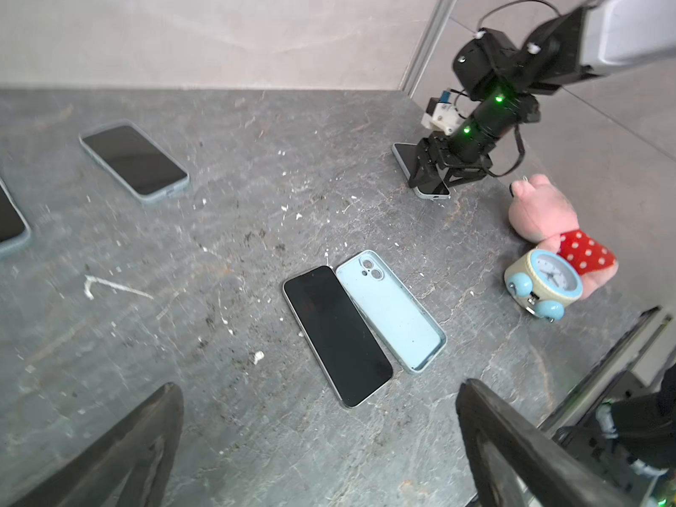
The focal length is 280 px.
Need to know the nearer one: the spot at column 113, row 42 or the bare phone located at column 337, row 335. the bare phone located at column 337, row 335
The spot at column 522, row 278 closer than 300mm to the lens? no
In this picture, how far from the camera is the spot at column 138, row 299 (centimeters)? 28.7cm
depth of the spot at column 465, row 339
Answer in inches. 15.1in
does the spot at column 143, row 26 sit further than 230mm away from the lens yes
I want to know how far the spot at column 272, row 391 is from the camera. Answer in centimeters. 27.9cm
